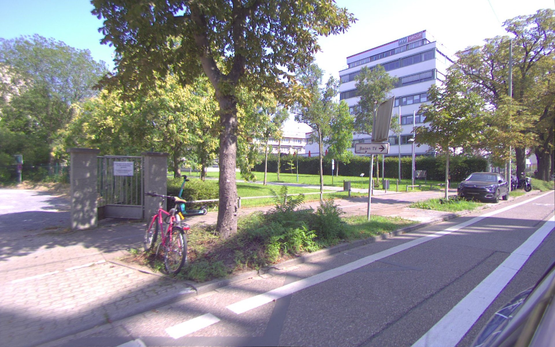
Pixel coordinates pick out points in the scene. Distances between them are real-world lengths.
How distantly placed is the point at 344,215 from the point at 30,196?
21.9 metres

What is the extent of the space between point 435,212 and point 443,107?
17.3ft

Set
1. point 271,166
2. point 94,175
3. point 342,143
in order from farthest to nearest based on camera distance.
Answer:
point 271,166 → point 342,143 → point 94,175

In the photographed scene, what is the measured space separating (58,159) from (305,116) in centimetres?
2886

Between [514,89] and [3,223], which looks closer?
[3,223]

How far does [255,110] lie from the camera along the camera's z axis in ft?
45.4

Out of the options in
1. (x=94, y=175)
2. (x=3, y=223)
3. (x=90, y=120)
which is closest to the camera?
(x=94, y=175)

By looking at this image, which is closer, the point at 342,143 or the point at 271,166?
the point at 342,143

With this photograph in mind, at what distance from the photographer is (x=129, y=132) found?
33.8ft

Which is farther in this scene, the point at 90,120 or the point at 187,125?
the point at 90,120

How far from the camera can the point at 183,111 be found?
1059 cm

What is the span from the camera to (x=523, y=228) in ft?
25.0

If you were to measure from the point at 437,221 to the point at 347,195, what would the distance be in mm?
5971

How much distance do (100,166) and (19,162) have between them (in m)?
30.6

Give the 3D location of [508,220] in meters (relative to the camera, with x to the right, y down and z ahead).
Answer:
(7.14, 1.46, 8.75)

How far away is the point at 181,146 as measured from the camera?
436 inches

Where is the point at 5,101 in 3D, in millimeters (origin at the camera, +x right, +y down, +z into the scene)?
(-24350, -5968, 26089)

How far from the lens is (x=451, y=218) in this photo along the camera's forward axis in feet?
30.9

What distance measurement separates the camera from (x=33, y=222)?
8.05 meters

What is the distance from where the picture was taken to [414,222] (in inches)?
322

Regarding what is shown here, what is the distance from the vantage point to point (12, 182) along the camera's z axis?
30624 mm

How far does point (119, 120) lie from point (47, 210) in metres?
4.46

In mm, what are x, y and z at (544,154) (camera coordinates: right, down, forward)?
(29668, -1639, 31424)
